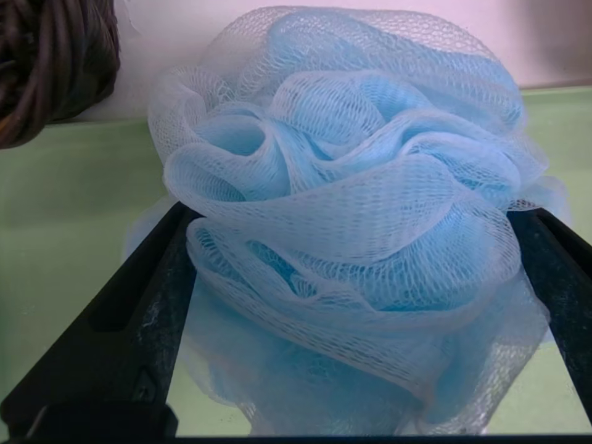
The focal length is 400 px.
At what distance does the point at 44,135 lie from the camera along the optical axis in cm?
19.1

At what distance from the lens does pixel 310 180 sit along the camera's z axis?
91 mm

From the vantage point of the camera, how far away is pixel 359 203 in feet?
0.281

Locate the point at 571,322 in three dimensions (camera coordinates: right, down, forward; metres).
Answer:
(0.062, 0.023, 0.085)

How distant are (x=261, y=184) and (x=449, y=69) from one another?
5.7 cm

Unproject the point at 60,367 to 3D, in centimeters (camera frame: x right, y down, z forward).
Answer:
(-4.0, 2.5, 7.0)

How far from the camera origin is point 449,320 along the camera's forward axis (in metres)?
0.091

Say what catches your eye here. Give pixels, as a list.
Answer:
- fluffy light-blue mesh bath sponge (338,184)

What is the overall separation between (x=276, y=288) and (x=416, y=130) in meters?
0.050

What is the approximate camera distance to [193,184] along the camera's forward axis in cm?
9.8

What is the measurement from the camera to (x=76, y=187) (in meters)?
0.194

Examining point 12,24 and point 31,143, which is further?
point 31,143

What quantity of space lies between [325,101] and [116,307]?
0.063m

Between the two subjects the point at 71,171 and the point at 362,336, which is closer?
the point at 362,336

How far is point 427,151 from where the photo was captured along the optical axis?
0.301 feet

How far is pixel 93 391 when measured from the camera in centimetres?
6.6

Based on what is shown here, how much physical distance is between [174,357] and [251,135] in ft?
0.180

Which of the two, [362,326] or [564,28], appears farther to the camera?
[564,28]
